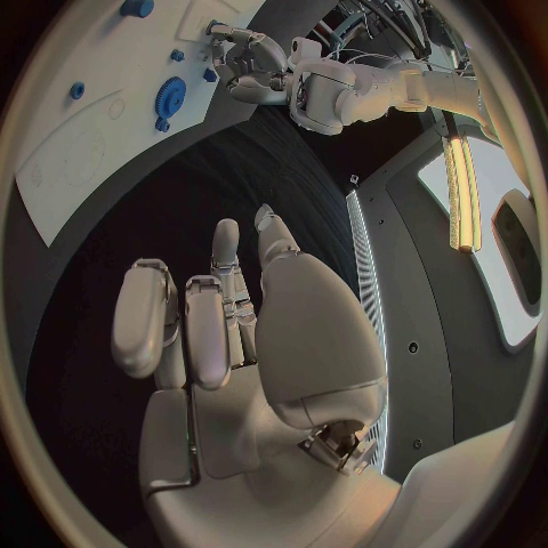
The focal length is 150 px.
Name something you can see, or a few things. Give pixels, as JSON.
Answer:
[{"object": "gear", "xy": [172, 94]}, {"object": "board", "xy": [81, 154]}]

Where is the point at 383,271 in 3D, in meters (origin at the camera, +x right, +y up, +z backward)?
(1.300, 0.024, -1.461)

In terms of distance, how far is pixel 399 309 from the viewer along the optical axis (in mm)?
1142

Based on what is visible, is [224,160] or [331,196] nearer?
[224,160]

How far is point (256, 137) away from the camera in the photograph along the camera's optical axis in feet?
4.169

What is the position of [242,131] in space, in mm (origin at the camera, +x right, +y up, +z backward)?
(-245, 1050, -1169)

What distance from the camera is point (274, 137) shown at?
1511 mm

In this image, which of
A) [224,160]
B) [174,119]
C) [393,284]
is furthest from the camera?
[393,284]

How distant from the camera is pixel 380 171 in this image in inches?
77.45

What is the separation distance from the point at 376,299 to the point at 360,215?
4.111ft

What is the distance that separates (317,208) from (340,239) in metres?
0.446

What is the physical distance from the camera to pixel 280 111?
194.6 cm

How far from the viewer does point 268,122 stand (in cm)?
158.3

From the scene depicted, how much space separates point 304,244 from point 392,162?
2.220 m

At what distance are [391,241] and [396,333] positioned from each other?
905mm

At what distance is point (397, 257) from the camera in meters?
1.335

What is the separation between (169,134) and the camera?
8.62 inches

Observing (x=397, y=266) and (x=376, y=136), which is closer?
(x=397, y=266)
